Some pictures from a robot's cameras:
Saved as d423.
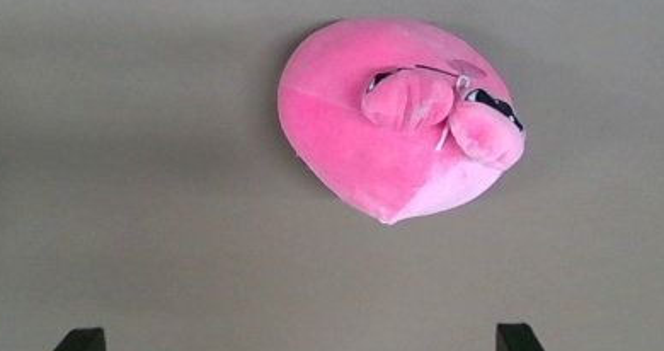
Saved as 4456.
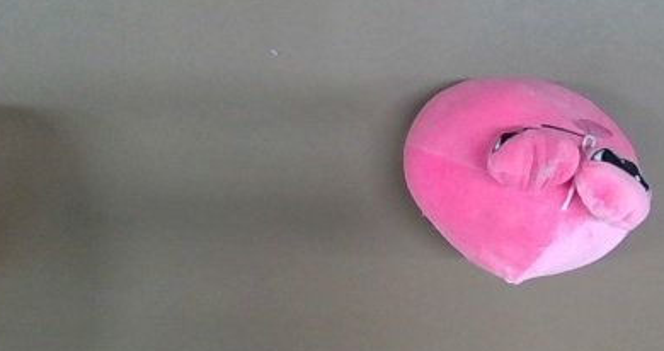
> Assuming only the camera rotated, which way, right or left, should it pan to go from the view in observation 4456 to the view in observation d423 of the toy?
Right
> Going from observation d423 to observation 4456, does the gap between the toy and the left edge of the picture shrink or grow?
Grow
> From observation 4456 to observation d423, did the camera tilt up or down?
Down
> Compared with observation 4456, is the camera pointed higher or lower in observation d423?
Lower
